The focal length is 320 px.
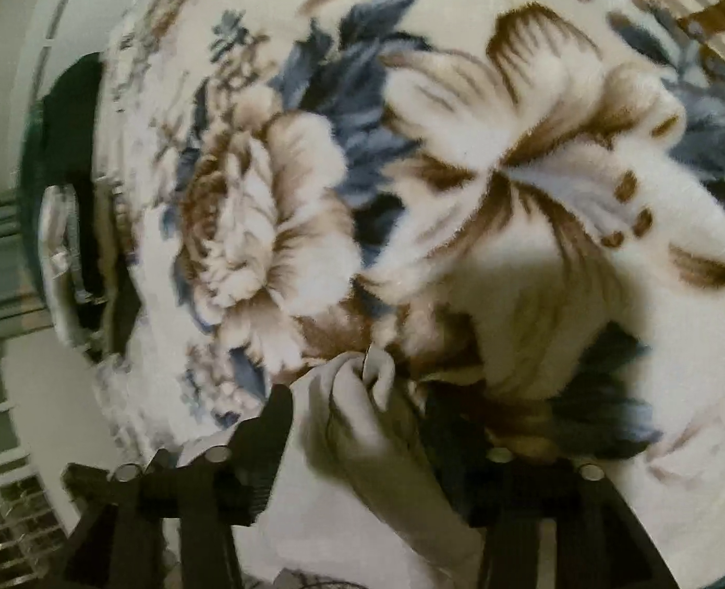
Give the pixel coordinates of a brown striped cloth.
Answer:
(700, 18)

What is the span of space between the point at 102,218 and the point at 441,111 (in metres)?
0.531

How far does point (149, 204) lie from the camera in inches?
12.20

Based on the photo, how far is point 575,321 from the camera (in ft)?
0.343

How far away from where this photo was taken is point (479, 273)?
125mm

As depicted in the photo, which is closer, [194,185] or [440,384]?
[440,384]

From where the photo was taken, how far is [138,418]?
543mm

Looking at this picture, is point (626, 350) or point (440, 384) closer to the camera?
point (626, 350)

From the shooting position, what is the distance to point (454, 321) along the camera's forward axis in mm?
134

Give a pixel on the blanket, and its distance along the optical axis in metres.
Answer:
[517,164], 0.108 metres

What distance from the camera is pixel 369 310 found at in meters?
0.158

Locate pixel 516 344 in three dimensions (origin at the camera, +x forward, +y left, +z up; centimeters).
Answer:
(12.0, -6.3, -2.0)

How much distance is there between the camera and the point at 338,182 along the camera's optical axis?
156 millimetres

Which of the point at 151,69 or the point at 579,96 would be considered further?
the point at 151,69

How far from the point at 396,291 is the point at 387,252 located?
1.9cm

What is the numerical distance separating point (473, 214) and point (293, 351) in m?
0.135

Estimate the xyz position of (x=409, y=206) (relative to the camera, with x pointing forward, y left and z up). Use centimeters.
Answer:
(13.7, -2.1, 3.9)

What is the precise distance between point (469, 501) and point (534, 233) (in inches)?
3.76

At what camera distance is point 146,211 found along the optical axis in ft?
1.052
